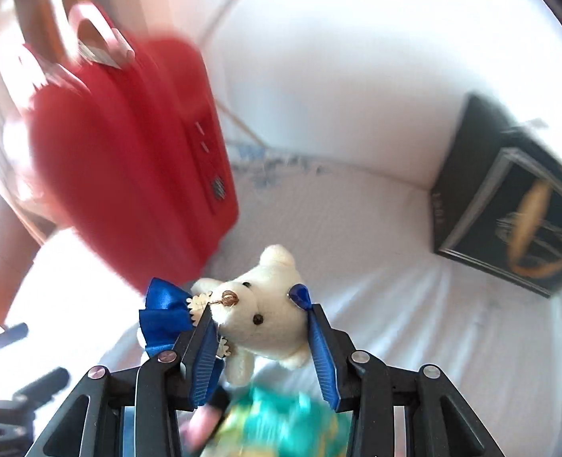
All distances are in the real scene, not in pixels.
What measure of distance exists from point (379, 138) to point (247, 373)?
1.014 ft

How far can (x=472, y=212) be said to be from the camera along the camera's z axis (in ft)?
0.578

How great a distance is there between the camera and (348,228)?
29.1 cm

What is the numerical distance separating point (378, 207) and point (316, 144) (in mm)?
128

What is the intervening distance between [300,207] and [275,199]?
0.115ft

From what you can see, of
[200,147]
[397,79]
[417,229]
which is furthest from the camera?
[417,229]

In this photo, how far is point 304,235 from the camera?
28.6 centimetres

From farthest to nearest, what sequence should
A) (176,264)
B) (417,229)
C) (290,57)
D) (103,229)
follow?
(417,229), (290,57), (176,264), (103,229)

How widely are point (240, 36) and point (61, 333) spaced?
461mm

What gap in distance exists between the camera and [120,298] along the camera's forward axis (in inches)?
9.40

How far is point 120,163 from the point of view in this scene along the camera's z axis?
11.1cm

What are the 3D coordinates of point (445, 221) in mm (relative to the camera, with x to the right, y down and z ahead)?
(180, -11, 225)

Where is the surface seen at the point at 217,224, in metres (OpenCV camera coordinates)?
(-0.061, -0.004, 0.233)

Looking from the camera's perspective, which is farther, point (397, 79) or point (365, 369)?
point (397, 79)

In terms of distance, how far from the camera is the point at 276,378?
0.189 m

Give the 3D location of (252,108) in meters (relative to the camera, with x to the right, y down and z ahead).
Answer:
(-0.040, -0.180, 0.336)

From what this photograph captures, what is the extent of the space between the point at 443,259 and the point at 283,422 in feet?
0.837

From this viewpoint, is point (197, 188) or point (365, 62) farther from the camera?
point (365, 62)

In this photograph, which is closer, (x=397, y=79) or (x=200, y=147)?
(x=200, y=147)

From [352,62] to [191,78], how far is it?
19.6 centimetres

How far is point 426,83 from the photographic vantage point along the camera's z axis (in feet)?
0.695

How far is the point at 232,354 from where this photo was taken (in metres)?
0.110

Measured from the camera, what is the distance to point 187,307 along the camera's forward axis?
0.121 m
